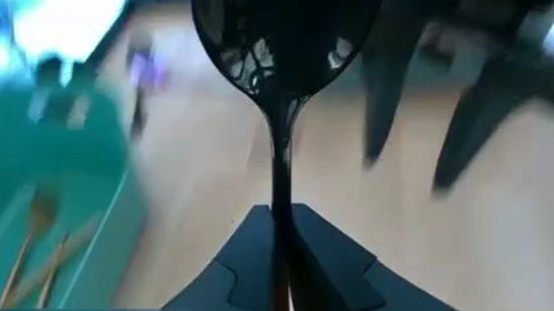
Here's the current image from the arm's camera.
how far is the dark silver-black spoon seen at (283, 2) from point (509, 154) in real life
About 35.6 centimeters, straight-line.

how far is point (489, 3) from point (510, 283) in real life
About 19.6 centimeters, straight-line.

how far is point (180, 75) from point (175, 224) in real life
About 22.0 centimeters, straight-line.

how far is point (22, 102) from point (490, 206) in real life
About 39.7 centimeters, straight-line.

